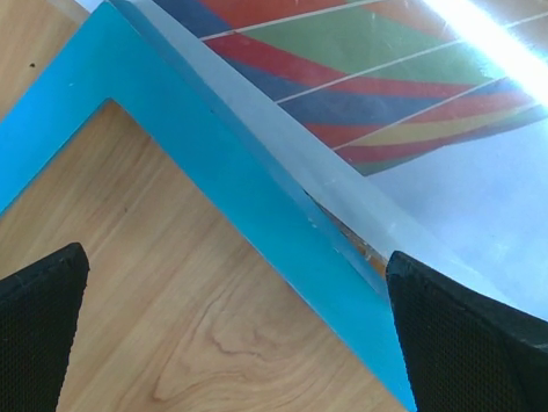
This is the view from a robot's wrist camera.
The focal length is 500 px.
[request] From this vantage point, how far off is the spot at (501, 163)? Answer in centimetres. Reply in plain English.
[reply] Looking through the camera, the spot at (501, 163) is about 16.3 cm away.
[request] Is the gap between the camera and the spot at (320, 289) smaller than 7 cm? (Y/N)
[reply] N
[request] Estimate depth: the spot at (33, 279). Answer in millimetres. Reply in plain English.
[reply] The camera sees the spot at (33, 279) at a depth of 112 mm.
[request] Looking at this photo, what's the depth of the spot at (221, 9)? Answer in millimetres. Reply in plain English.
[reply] The spot at (221, 9) has a depth from the camera of 156 mm.
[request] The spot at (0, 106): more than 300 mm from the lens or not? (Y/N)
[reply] N
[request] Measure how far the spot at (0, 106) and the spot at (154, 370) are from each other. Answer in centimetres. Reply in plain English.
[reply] From the spot at (0, 106) to the spot at (154, 370) it is 12.2 cm.
